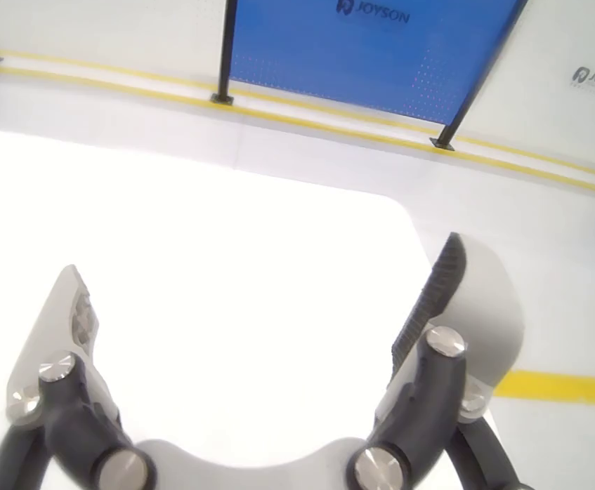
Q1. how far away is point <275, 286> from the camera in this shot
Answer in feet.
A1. 1.0

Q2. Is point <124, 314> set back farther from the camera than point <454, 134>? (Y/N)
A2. N

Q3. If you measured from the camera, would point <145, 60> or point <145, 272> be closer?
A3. point <145, 272>

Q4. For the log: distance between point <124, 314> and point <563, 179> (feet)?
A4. 9.5

